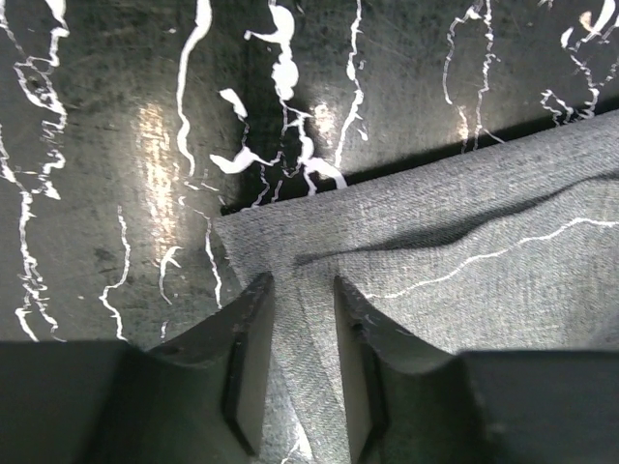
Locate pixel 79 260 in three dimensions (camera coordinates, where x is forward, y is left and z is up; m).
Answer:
(0.146, 0.090, -0.010)

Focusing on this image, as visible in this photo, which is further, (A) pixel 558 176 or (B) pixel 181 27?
(A) pixel 558 176

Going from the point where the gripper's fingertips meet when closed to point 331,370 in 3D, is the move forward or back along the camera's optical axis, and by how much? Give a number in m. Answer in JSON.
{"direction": "forward", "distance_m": 0.022}

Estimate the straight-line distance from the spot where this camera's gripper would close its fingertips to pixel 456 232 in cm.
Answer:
6.4

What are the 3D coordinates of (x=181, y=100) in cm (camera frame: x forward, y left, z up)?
(12.8, 4.4, 4.6)

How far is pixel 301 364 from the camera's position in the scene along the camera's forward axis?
6.61 inches

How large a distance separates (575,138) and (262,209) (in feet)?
0.403

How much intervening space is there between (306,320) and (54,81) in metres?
0.125

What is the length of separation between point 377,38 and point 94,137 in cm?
10.3

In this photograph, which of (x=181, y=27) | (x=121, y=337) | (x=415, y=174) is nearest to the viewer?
(x=181, y=27)

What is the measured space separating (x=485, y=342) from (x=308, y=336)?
0.294 ft

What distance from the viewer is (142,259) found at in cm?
15.0

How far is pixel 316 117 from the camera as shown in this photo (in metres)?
0.136

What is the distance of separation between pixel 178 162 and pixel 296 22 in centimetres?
6.3

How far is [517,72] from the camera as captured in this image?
139 millimetres

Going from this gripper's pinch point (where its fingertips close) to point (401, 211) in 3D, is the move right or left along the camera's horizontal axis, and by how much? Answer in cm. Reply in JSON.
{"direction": "right", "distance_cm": 3.7}

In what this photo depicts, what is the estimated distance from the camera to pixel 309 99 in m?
0.133

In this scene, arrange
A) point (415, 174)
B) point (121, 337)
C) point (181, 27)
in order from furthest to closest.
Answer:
point (121, 337)
point (415, 174)
point (181, 27)

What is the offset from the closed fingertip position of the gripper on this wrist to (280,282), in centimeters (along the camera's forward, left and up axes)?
(0.5, 1.1, 0.0)

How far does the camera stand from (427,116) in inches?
5.57

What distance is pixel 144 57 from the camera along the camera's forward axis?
0.397ft

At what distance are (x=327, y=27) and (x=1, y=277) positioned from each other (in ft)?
0.503

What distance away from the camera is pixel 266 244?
14.7cm

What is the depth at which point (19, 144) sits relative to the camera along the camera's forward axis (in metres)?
0.126

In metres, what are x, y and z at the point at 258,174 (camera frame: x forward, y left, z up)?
(0.142, 0.020, 0.023)

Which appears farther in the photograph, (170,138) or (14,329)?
(14,329)
